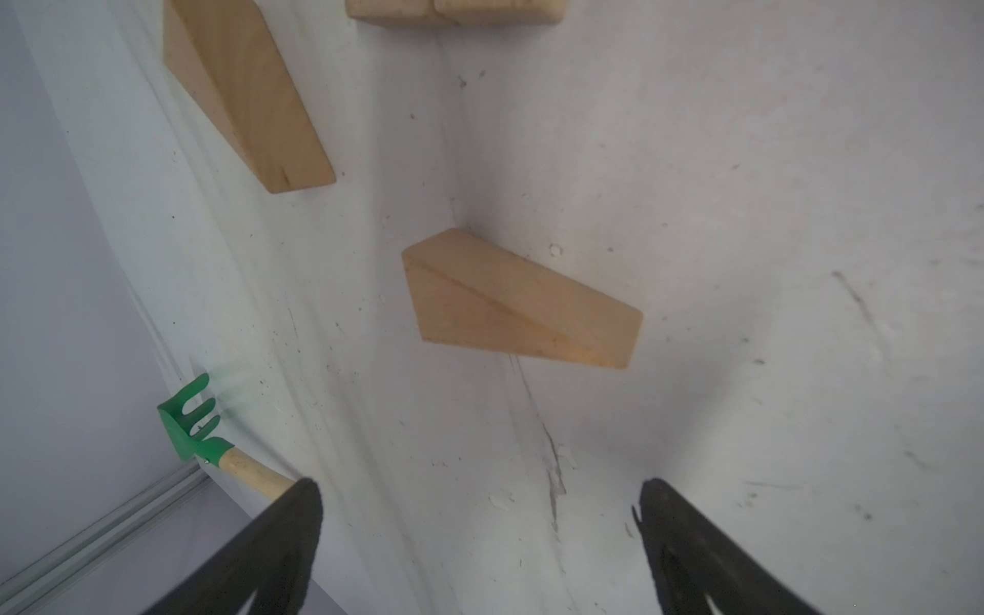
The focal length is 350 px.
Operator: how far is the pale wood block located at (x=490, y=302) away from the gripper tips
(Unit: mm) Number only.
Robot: 51
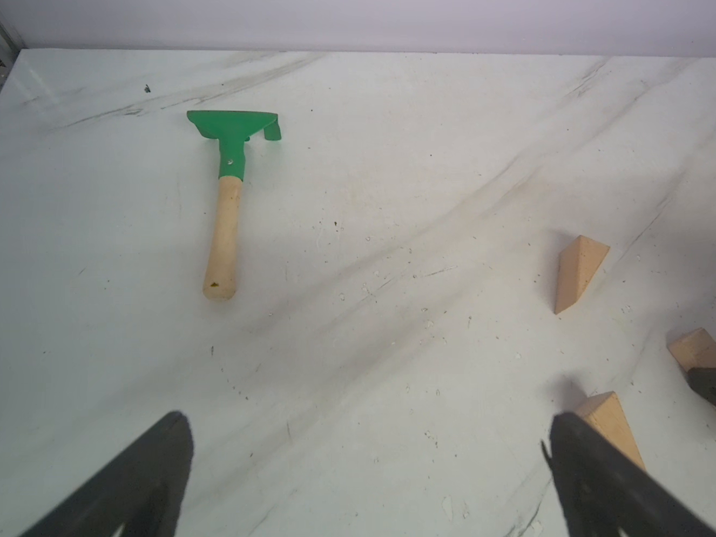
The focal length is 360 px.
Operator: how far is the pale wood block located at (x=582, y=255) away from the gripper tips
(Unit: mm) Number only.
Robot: 256
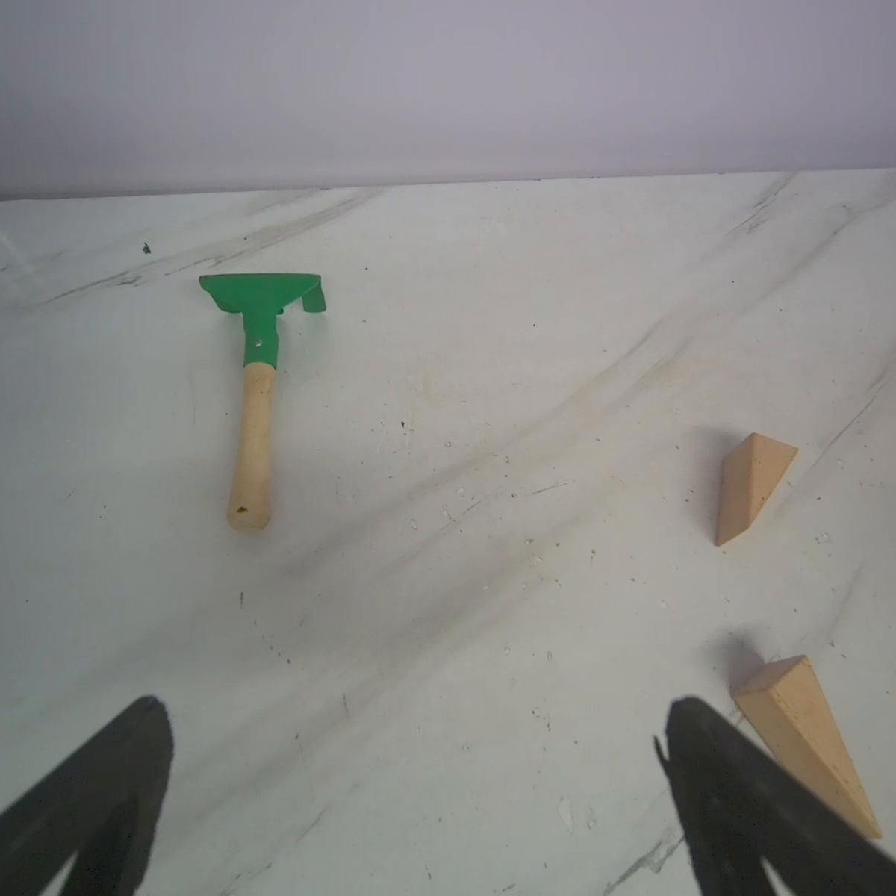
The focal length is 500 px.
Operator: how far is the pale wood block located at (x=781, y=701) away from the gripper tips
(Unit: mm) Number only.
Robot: 211
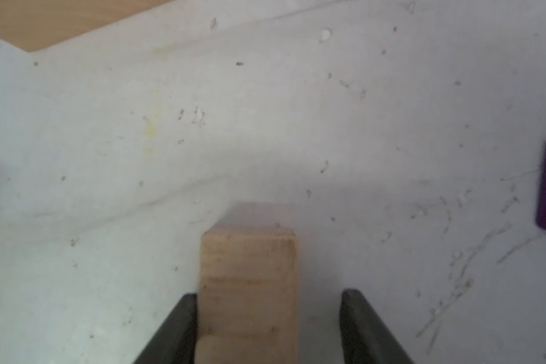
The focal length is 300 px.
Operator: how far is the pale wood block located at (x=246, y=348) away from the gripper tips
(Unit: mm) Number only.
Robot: 16
